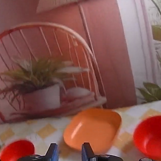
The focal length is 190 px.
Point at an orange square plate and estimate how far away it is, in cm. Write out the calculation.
Position in the image: (93, 128)
Edge pixels: (67, 125), (117, 134)
Size in the image = sqrt((117 - 67)^2 + (134 - 125)^2) = 51 px
Physical size ≈ 14.2 cm
Depth = focal length * physical size / size in the image = 190 * 14.2 / 51 = 52.9 cm
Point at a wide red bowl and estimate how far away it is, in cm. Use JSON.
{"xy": [158, 136], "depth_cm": 42.7}
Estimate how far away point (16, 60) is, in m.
0.587
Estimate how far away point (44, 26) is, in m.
0.519
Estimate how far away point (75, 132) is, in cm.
53.6
